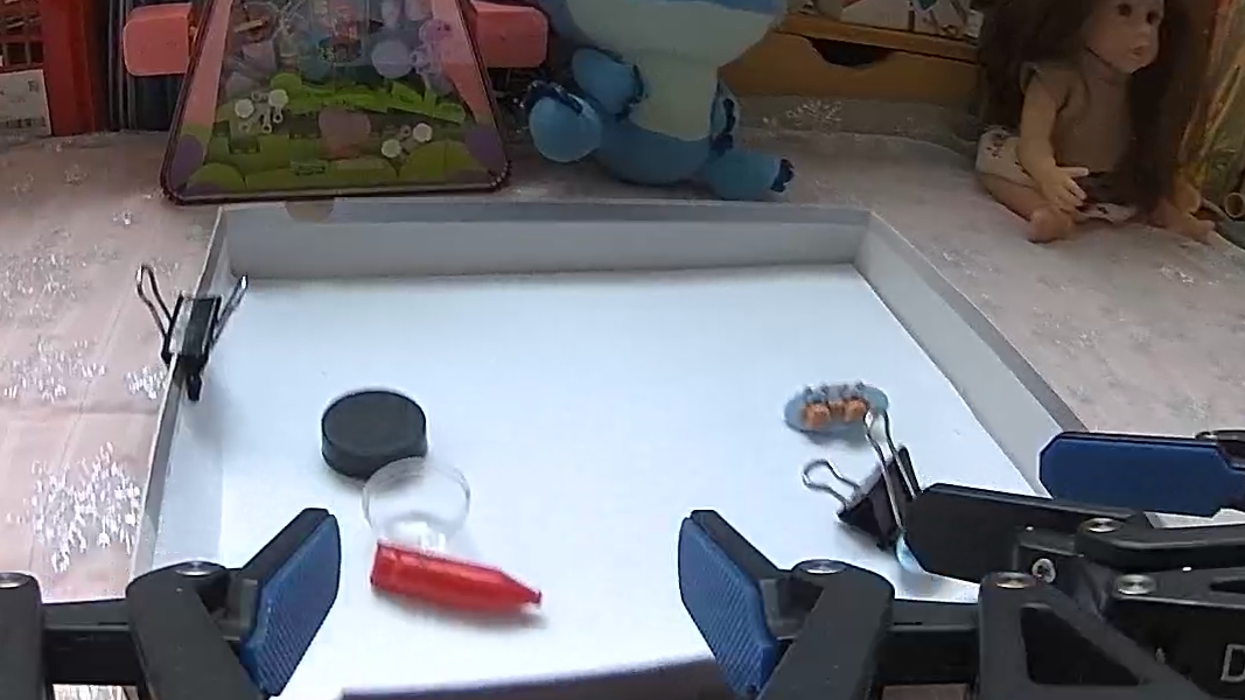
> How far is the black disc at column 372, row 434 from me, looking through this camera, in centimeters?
about 26.3 centimeters
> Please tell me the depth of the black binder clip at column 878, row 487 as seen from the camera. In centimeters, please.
about 25.6 centimeters
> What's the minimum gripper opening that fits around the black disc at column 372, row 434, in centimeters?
about 3.4 centimeters
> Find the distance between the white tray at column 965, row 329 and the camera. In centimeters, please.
about 32.9 centimeters
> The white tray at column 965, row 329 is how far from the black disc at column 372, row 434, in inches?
about 9.5 inches
